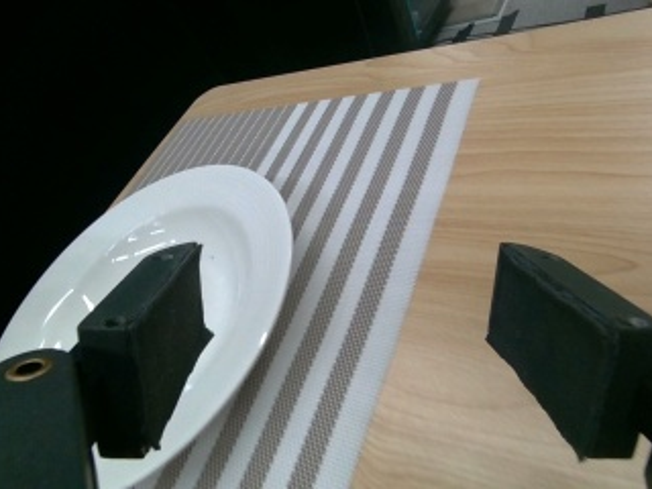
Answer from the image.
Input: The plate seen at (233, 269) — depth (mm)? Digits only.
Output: 272
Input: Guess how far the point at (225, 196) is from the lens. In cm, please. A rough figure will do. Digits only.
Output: 28
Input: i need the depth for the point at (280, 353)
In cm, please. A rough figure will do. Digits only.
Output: 23
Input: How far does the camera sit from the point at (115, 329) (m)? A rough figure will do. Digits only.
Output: 0.07
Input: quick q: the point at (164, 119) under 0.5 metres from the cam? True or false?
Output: false
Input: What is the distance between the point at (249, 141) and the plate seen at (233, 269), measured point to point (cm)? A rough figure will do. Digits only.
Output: 14
